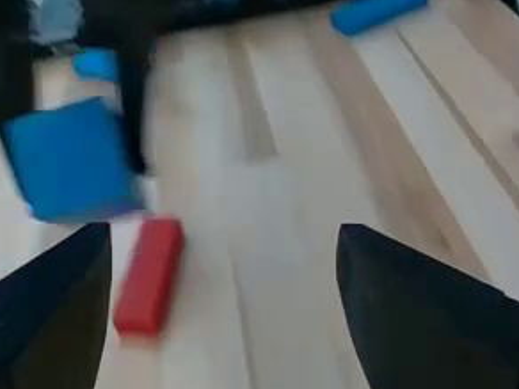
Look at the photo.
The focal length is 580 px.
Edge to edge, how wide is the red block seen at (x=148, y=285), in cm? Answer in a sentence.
The physical width of the red block seen at (x=148, y=285) comes out to 2.6 cm.
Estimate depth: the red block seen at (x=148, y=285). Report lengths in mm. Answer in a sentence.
The range from the camera to the red block seen at (x=148, y=285) is 319 mm.
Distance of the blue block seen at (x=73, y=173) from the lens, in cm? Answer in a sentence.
From the viewpoint of this photo, the blue block seen at (x=73, y=173) is 15.7 cm away.
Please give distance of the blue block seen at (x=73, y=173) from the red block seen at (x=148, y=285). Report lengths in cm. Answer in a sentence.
The Euclidean distance from the blue block seen at (x=73, y=173) to the red block seen at (x=148, y=285) measures 17.6 cm.
